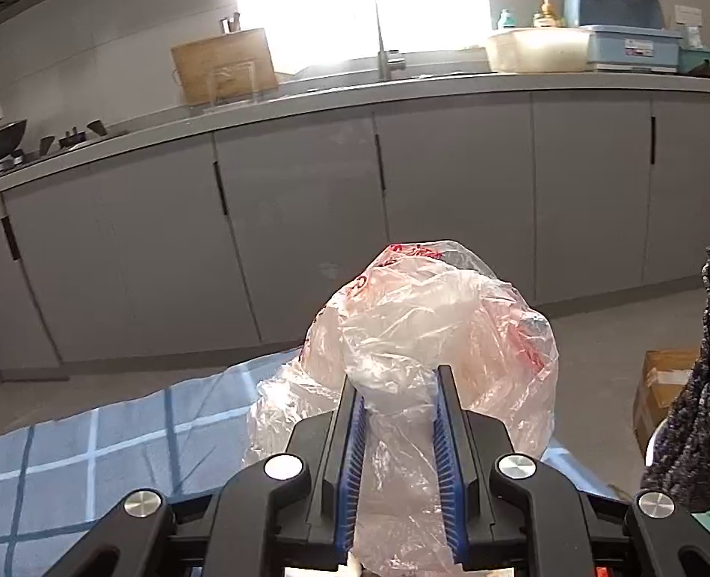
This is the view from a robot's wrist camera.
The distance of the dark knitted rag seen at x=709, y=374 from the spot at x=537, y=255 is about 1.20 meters.
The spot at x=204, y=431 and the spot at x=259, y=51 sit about 1.35 meters from each other.
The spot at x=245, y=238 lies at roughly 1.25 meters from the camera.
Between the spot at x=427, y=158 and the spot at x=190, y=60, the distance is 0.92 meters.
